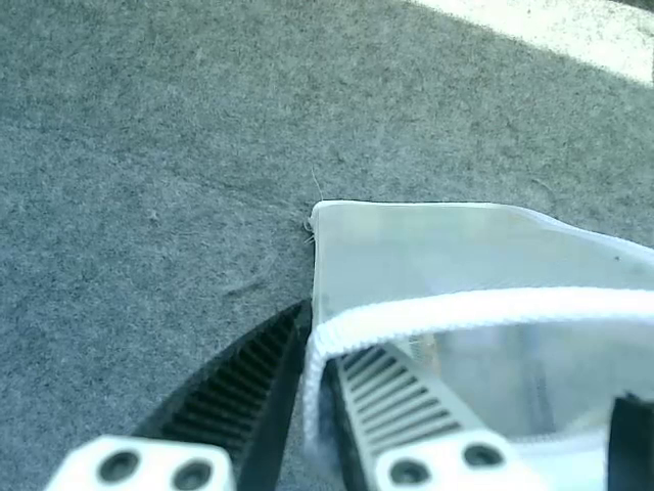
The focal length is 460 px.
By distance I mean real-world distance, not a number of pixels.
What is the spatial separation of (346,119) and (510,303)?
0.224 metres

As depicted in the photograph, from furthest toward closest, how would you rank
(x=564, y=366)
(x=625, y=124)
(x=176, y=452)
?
1. (x=625, y=124)
2. (x=564, y=366)
3. (x=176, y=452)

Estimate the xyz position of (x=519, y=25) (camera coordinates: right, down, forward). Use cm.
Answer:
(12.6, -14.4, 30.3)

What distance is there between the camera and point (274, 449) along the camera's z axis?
0.099 meters

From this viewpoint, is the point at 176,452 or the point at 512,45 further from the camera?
the point at 512,45

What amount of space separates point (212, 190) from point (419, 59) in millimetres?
160

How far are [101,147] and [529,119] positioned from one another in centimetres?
28.0

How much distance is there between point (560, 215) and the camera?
0.291 metres

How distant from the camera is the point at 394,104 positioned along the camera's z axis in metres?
0.302

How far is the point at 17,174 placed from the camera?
0.306 m

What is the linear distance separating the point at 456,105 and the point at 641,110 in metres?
0.118

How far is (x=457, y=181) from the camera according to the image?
29.6 centimetres

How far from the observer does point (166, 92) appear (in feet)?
1.010

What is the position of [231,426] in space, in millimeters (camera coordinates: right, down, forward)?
(-18, 34, 88)

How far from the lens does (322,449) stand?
10.4cm

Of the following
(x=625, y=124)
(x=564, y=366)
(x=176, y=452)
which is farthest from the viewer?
(x=625, y=124)

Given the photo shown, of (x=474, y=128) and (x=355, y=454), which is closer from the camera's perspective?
(x=355, y=454)

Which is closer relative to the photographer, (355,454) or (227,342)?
(355,454)

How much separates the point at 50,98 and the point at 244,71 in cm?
13.2

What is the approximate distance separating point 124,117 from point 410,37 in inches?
7.73

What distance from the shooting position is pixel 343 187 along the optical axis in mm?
298

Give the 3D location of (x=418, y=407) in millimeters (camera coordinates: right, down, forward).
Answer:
(18, 32, 90)

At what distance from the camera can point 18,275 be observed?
0.986 feet
